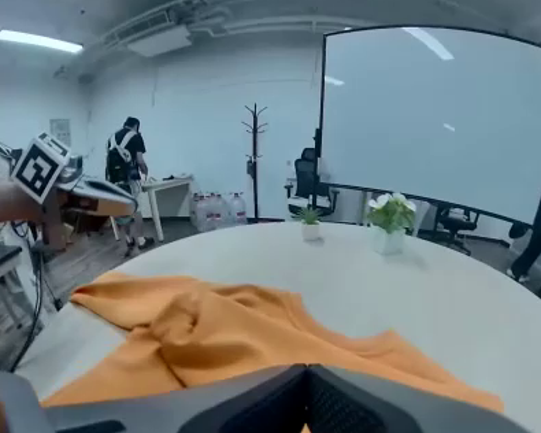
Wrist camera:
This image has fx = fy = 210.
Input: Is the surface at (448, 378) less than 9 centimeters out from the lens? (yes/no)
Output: No
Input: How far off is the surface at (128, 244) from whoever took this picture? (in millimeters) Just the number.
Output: 2608
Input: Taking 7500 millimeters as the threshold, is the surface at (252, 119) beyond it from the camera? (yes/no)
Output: No
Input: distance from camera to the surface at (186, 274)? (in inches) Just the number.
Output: 15.8
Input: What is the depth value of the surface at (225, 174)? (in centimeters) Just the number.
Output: 333.6
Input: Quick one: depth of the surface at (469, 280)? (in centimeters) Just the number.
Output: 31.6
